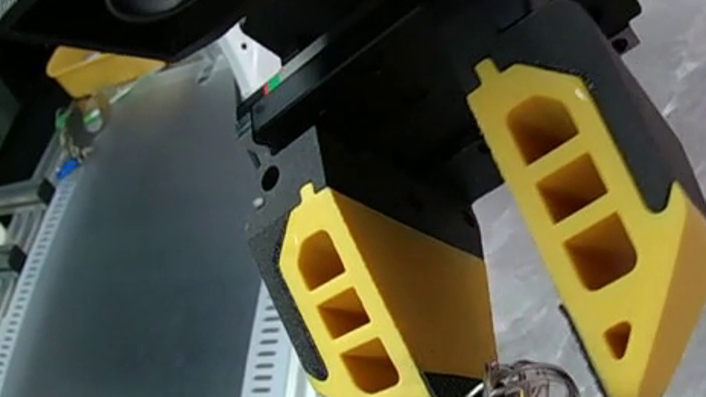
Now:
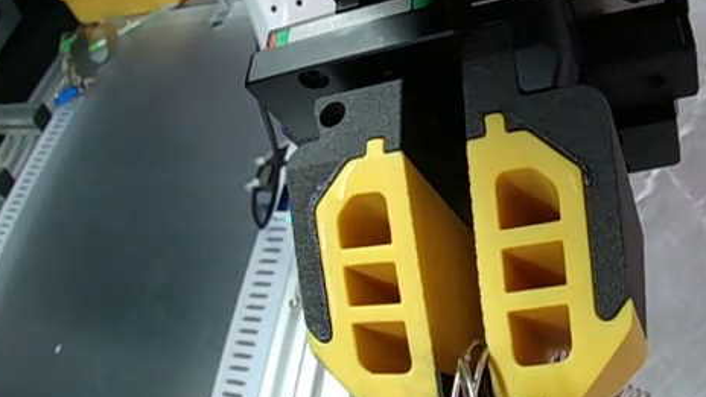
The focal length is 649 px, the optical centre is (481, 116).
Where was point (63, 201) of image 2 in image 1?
[74, 268]
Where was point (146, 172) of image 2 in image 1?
[151, 229]
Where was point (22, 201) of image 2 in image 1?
[35, 274]
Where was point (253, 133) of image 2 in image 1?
[247, 177]
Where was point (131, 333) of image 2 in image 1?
[153, 384]
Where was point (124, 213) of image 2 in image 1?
[134, 271]
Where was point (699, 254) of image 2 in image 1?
hidden
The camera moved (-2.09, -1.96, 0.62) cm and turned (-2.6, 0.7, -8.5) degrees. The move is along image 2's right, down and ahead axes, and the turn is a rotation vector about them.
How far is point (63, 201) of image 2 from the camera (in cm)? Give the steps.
In image 1: (74, 268)
Lens distortion: too large to triangulate
Depth ≈ 56.3 cm
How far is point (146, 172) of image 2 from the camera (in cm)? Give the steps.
In image 1: (151, 229)
Lens distortion: too large to triangulate
Depth ≈ 58.1 cm
